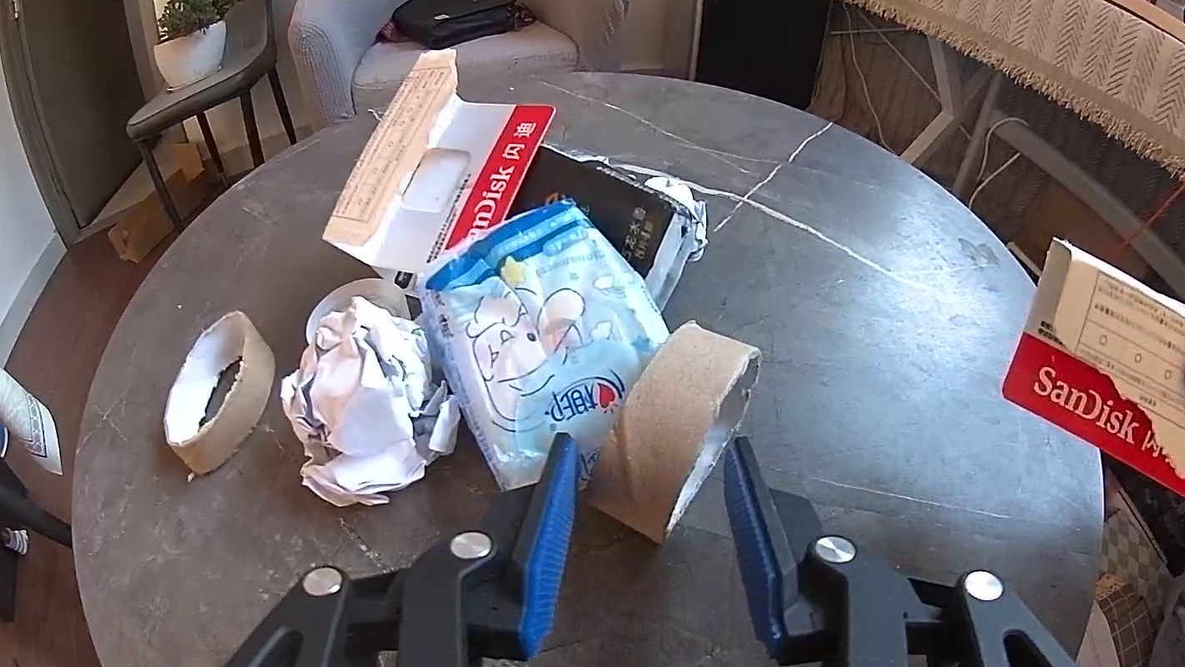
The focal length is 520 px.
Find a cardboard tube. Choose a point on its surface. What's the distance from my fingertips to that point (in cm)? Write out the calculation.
Where the fingertips would meet: pixel (649, 454), depth ≈ 13.1 cm
Cardboard tube: pixel (680, 427), depth ≈ 11.5 cm
Ahead = object depth - fingertip depth = 11.5 - 13.1 = -1.6 cm
Right of the fingertips ≈ 0.7 cm
Down from the fingertips ≈ -1.0 cm
Straight-line distance = sqrt(ahead^2 + right^2 + down^2) = sqrt((-1.6)^2 + 0.7^2 + (-1.0)^2) = 2.0 cm
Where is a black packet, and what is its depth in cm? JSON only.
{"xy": [613, 218], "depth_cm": 15.5}
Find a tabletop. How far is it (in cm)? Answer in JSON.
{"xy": [864, 352], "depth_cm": 18.1}
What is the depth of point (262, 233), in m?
0.215
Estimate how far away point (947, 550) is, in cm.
12.5
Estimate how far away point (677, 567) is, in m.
0.124
